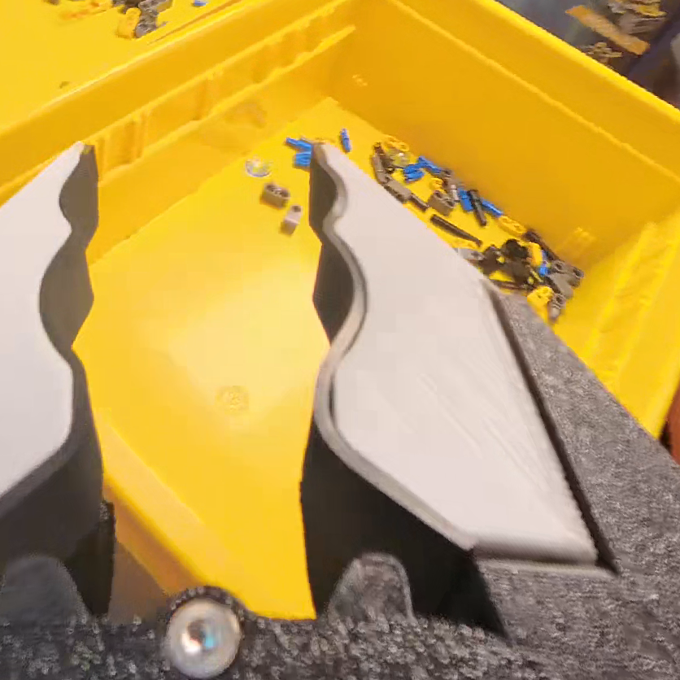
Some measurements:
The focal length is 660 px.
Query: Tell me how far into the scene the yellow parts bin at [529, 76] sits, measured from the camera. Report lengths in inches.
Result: Roughly 13.6 in
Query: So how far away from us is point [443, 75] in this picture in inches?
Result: Roughly 14.4 in
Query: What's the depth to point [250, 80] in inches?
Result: Roughly 12.3 in
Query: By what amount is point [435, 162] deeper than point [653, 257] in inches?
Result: Roughly 2.9 in
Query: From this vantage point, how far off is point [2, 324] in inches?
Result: Roughly 3.2 in
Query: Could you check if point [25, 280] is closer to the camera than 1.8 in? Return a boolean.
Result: False
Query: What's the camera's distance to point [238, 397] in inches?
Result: Roughly 11.3 in
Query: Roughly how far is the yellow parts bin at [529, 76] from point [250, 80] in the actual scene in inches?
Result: Roughly 5.7 in
